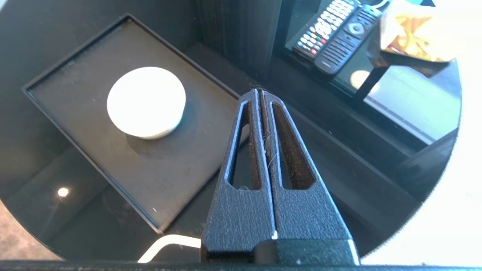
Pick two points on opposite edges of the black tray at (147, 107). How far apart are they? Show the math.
True span ≈ 24.4 cm
Edges: (90, 162), (194, 63)
Span in pixels = √((194 - 90)² + (162 - 63)²) = 144 px
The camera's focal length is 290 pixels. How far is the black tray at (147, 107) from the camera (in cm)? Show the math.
Distance = focal length · true span / span in pixels = 290 · 24.4 / 144 = 49.1 cm
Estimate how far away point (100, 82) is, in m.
0.53
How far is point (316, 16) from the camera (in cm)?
60.5
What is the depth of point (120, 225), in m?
0.42
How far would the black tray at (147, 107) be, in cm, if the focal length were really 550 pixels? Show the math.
Distance = focal length · true span / span in pixels = 550 · 24.4 / 144 = 93.2 cm
